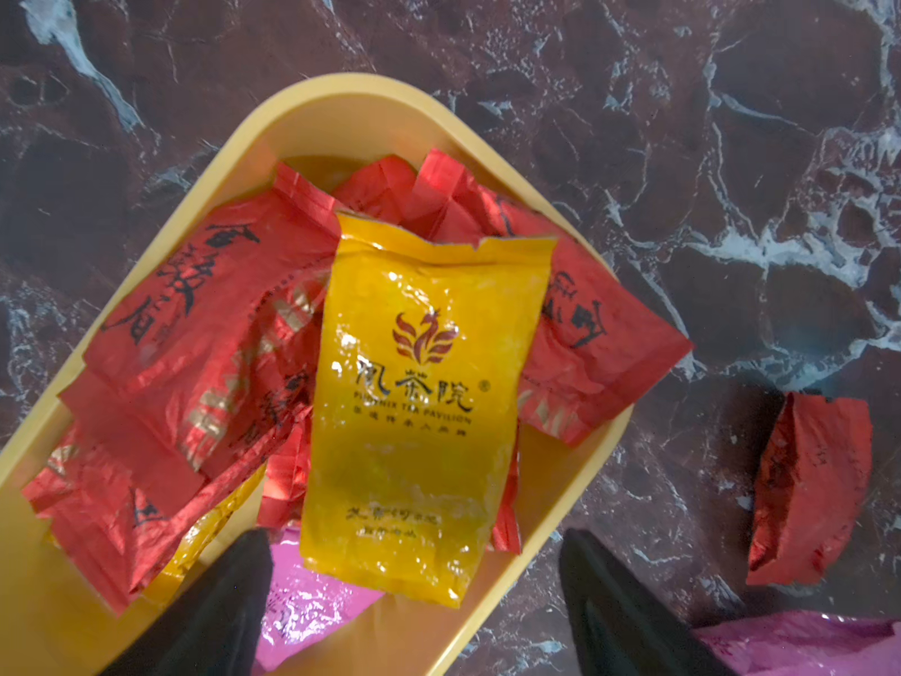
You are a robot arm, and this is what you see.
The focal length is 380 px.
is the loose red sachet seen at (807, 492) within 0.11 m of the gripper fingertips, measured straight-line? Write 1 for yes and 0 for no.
0
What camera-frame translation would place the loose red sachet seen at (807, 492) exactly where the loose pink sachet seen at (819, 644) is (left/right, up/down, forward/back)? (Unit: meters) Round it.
0.01 m right; 0.07 m down; 0.00 m forward
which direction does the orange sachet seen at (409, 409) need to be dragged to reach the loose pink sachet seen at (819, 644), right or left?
right
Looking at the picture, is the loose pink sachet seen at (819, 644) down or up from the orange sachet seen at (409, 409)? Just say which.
down
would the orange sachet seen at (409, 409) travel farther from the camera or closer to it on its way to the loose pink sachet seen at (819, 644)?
farther
